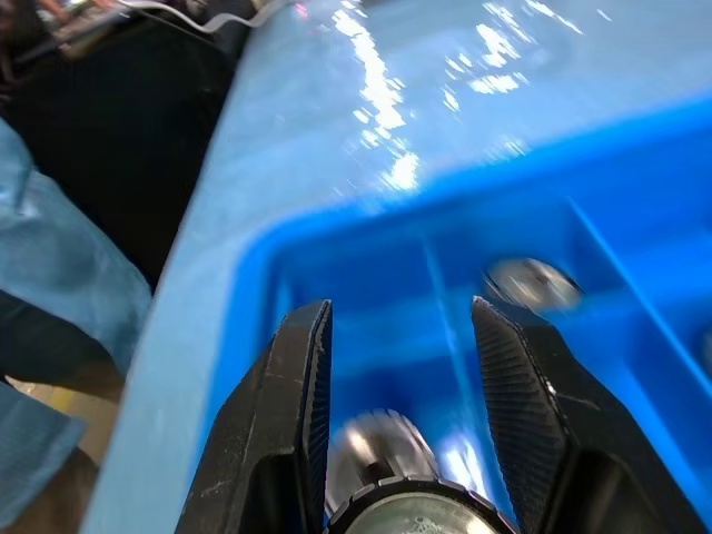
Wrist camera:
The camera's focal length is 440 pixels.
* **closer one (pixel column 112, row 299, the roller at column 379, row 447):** roller at column 379, row 447
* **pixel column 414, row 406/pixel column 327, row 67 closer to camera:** pixel column 414, row 406
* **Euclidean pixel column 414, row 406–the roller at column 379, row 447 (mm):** 25
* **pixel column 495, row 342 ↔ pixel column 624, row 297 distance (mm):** 79
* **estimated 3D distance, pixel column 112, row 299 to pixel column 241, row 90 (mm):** 303
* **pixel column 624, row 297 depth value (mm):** 139
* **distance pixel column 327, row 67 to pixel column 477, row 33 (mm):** 162
